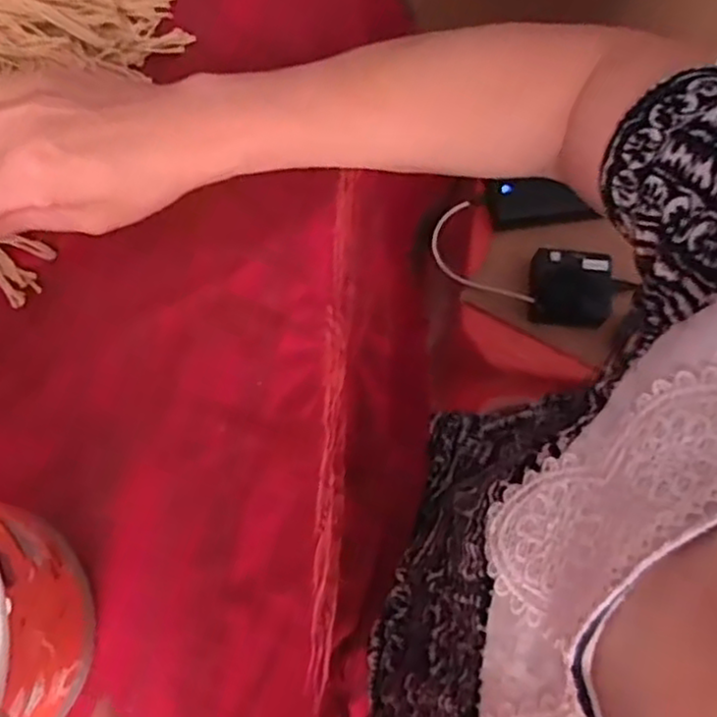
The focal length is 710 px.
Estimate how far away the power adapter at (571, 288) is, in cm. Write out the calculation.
Edges: (528, 288), (615, 288)
Real span: about 8.9 cm
Span in the image = 615 - 528 = 87 px
Depth = focal length * real span / span in the image = 710 * 8.9 / 87 = 72.6 cm
